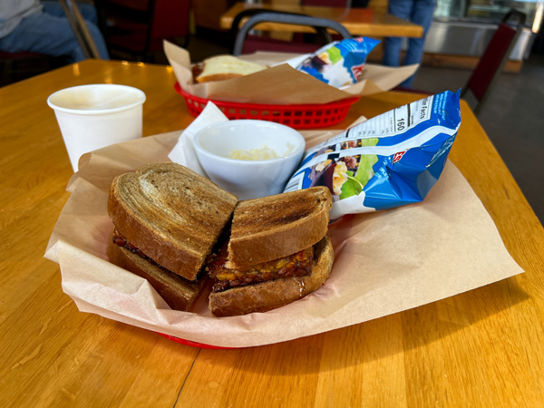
how far away is the sandwich half @ (x=168, y=227) from the camera in this shot
[A] 11.1 in
[B] 15.5 in

[B] 15.5 in

Let me know the depth of the white paper cup.
[A] 34.4 in
[B] 18.0 in

[B] 18.0 in

Checking: how far is the sandwich half @ (x=168, y=227) from the white paper cup @ (x=97, y=116)?
[A] 2.4 in
[B] 1.6 in
[C] 5.4 in
[D] 3.6 in

[C] 5.4 in

Depth to the red basket in background @ (x=276, y=111), please.
[A] 34.5 in
[B] 24.4 in

[B] 24.4 in

Distance from camera: which is greater, the surface at (x=324, y=341) or the white ceramic bowl?
[A] the surface at (x=324, y=341)
[B] the white ceramic bowl

[B] the white ceramic bowl

